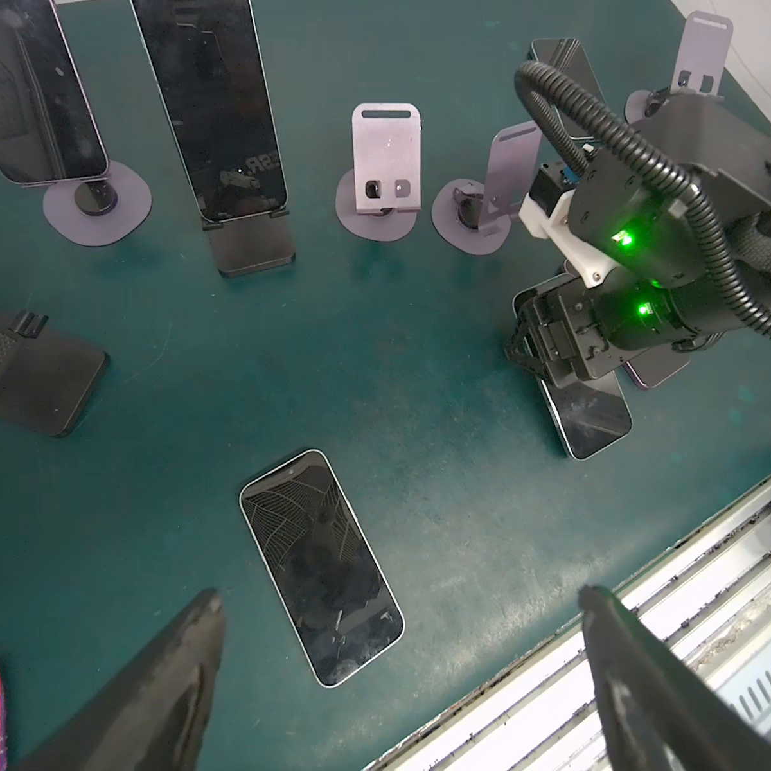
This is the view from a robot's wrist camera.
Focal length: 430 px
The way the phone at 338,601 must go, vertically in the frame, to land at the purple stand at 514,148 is up.
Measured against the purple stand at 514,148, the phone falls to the left in the image.
